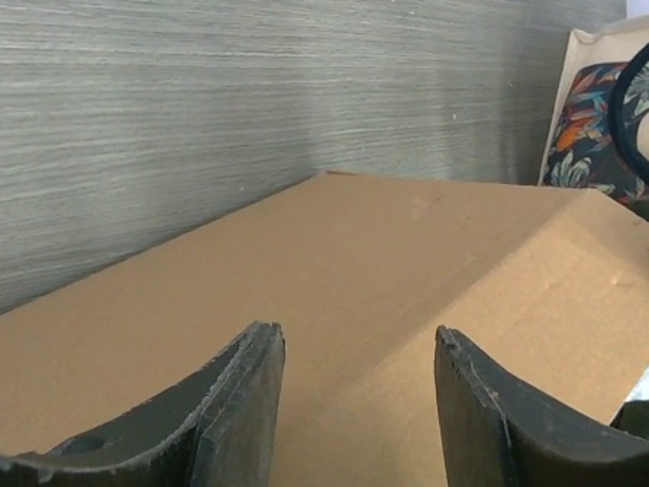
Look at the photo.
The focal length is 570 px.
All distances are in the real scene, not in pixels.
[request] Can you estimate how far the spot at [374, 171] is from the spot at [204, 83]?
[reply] Around 143 millimeters.
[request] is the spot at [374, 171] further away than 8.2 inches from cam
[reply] Yes
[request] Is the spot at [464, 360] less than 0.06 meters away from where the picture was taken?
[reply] No
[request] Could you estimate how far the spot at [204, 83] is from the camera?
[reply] Maybe 339 millimeters.
